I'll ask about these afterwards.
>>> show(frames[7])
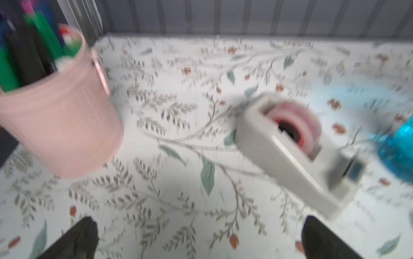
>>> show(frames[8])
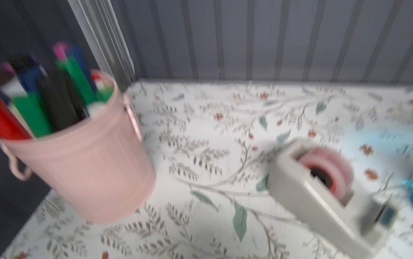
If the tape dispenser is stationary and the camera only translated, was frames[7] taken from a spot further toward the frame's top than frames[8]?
no
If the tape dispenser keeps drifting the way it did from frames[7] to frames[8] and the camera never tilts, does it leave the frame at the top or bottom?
bottom
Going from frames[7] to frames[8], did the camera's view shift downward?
no
